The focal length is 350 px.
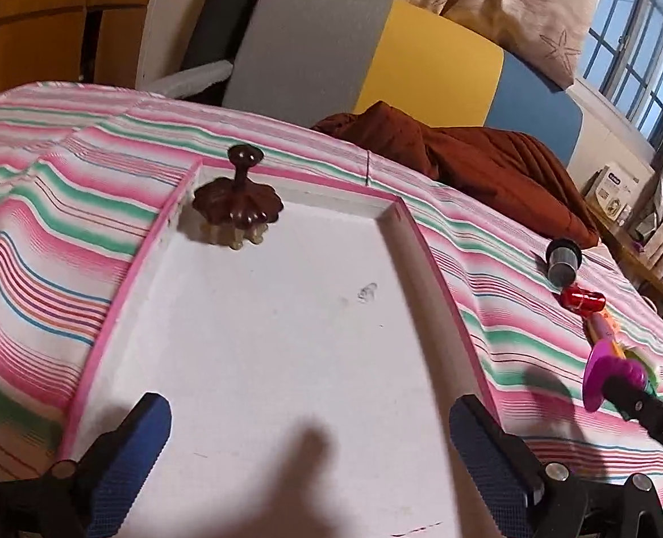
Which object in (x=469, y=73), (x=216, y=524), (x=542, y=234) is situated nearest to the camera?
(x=216, y=524)

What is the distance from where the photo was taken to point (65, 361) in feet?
0.43

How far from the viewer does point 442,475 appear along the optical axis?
0.15m

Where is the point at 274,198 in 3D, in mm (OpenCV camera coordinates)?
(-41, -52, 248)

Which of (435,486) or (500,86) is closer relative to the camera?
(435,486)

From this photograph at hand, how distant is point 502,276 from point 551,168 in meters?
0.45

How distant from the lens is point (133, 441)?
7.6 centimetres

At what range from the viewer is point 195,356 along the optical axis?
0.16m

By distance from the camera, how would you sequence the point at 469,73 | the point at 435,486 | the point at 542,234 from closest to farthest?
the point at 435,486 → the point at 542,234 → the point at 469,73

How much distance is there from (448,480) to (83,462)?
163 millimetres

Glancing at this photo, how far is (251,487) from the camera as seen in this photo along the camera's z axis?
0.12 metres

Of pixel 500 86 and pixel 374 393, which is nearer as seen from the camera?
pixel 374 393

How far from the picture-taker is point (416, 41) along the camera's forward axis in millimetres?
836

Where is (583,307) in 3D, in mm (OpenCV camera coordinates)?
(321, 42, 357)

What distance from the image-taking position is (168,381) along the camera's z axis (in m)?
0.15

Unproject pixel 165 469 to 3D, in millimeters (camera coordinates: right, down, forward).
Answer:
(-68, 82, 115)

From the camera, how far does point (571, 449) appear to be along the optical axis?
190mm

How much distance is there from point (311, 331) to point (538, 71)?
47.25 inches

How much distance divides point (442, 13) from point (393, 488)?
1.29 metres

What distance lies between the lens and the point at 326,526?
0.385 ft

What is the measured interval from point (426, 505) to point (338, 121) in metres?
0.78

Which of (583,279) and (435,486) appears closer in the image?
(435,486)

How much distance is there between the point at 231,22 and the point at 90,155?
0.89 meters
